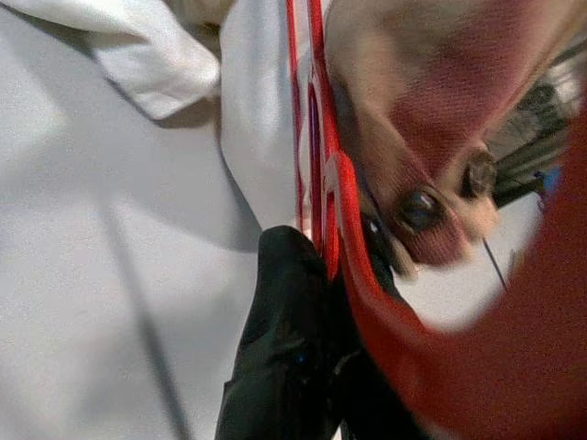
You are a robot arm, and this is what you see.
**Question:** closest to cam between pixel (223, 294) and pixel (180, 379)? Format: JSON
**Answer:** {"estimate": "pixel (180, 379)"}

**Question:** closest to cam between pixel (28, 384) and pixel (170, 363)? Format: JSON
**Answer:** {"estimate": "pixel (28, 384)"}

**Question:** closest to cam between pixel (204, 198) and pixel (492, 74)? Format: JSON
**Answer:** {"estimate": "pixel (492, 74)"}

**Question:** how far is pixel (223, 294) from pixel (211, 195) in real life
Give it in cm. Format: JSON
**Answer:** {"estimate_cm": 6.8}

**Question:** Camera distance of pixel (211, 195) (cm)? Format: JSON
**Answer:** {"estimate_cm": 25.7}

